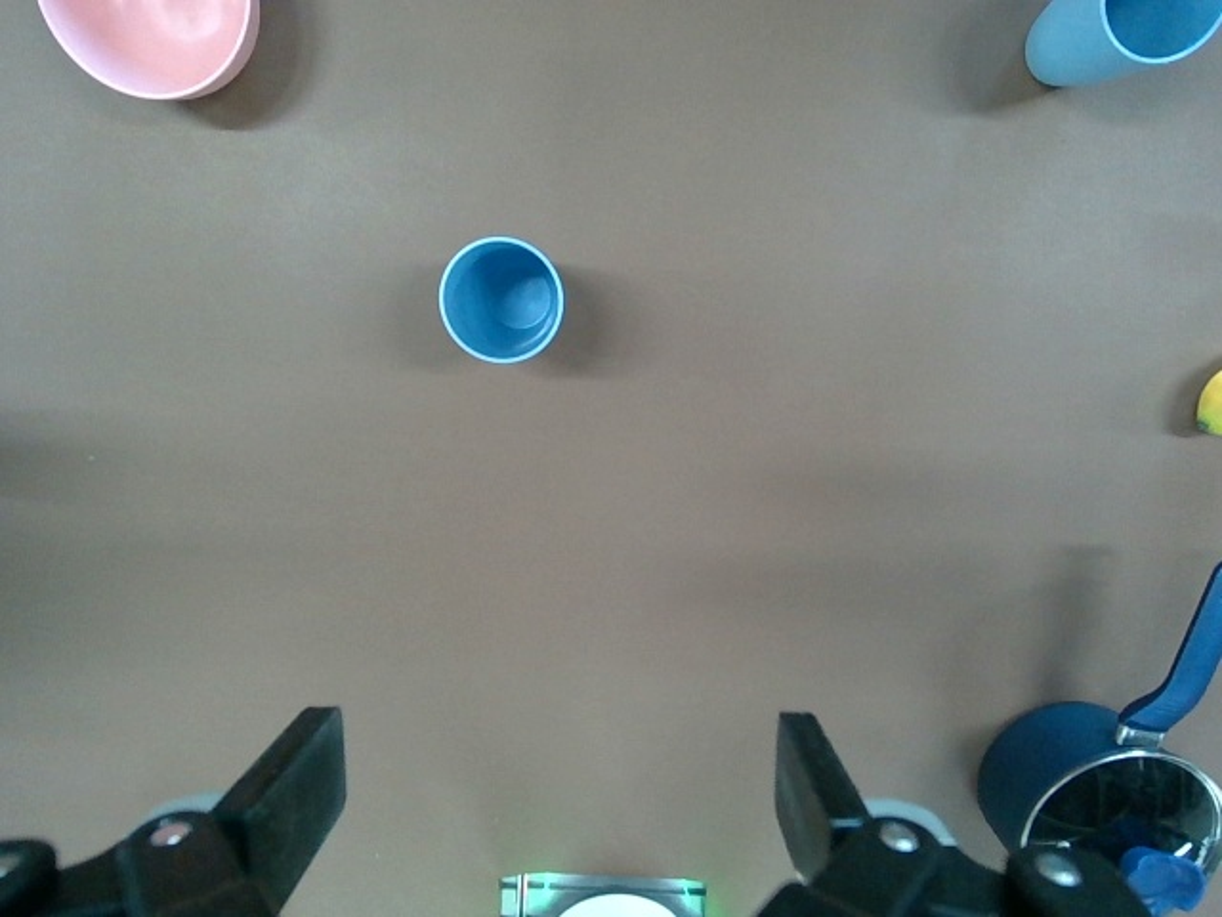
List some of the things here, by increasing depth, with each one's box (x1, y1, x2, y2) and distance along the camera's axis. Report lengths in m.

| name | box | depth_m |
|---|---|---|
| pink bowl | [38, 0, 260, 99] | 0.504 |
| blue cup | [439, 237, 565, 363] | 0.565 |
| blue cup | [978, 565, 1222, 915] | 0.607 |

